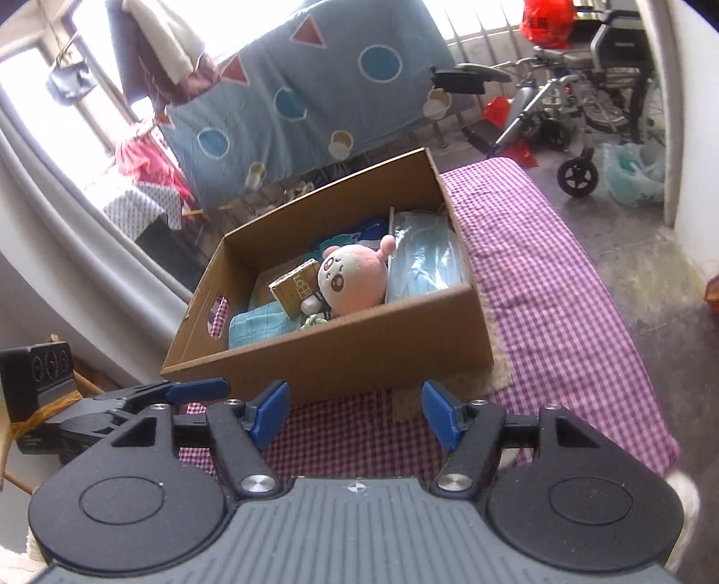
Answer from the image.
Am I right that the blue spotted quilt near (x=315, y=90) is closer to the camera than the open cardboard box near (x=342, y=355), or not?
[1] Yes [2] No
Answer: [2]
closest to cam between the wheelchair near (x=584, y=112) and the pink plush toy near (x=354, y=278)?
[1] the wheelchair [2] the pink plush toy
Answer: [2]
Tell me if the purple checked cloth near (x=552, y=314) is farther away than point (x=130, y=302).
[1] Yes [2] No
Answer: [2]
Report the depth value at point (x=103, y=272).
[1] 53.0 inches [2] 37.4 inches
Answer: [2]
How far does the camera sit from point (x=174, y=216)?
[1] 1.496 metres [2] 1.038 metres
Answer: [1]
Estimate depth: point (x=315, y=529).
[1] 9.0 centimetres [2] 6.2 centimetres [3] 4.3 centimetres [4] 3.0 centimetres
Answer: [3]
